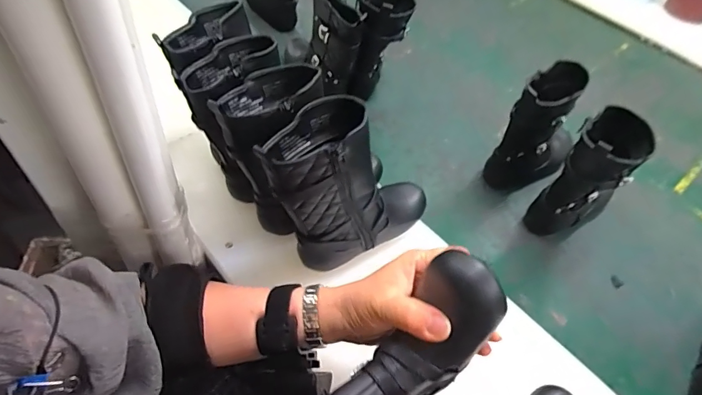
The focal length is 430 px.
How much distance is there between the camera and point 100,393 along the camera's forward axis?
302 mm

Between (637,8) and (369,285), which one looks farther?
(637,8)

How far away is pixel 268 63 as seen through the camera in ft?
1.411

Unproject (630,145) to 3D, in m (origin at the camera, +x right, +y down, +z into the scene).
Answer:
(0.319, -0.059, 0.491)

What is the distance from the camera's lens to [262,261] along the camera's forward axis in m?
0.504

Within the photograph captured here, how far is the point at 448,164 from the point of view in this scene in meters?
0.719

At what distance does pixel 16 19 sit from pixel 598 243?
0.707 m

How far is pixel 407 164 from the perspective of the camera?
0.707 m

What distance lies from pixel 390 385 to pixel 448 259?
0.326ft

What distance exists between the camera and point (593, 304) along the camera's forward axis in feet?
1.859

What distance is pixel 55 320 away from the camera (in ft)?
0.918

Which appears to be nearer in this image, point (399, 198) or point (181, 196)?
point (181, 196)

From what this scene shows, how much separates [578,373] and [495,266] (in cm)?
17.4

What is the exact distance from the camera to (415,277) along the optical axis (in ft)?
1.128

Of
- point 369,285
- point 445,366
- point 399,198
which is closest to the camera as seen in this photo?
point 445,366

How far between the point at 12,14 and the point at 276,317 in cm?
28.5

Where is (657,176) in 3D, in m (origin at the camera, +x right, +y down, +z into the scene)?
(0.526, -0.037, 0.738)

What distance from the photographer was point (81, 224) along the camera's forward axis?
44.9 centimetres

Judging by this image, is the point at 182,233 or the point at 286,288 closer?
the point at 286,288

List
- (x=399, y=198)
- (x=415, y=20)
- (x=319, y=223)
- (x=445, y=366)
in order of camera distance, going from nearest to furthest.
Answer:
(x=445, y=366) < (x=319, y=223) < (x=399, y=198) < (x=415, y=20)

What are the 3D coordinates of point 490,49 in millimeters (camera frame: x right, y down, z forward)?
(313, -334, 968)

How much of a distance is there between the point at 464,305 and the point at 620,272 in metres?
0.441

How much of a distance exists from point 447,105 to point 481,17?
363mm
